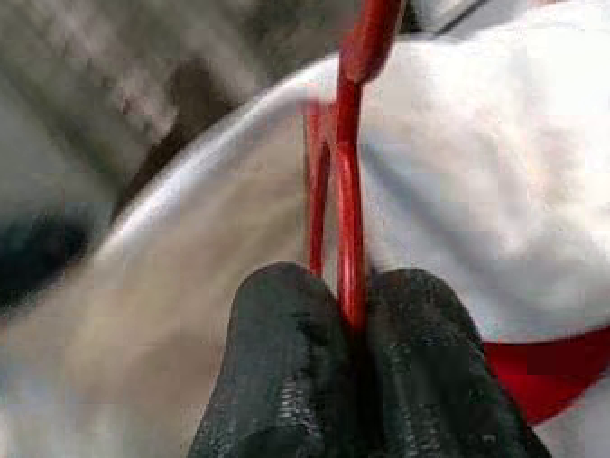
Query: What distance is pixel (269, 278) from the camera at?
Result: Roughly 8.8cm.
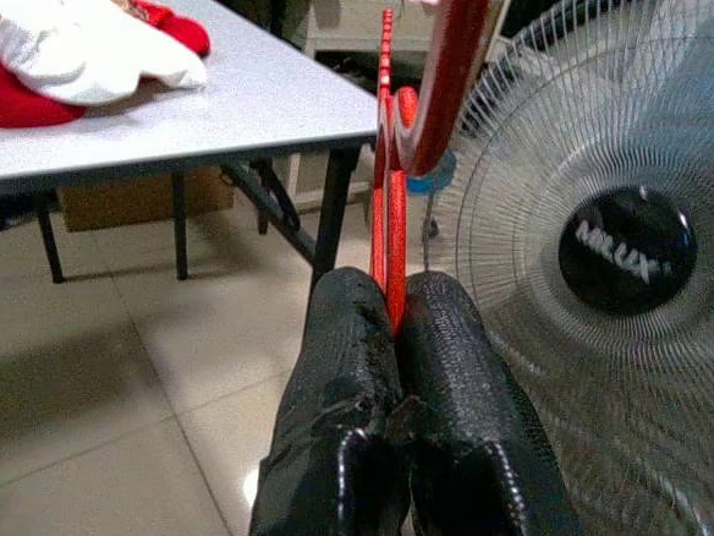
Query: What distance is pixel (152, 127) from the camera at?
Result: Roughly 45.7cm.
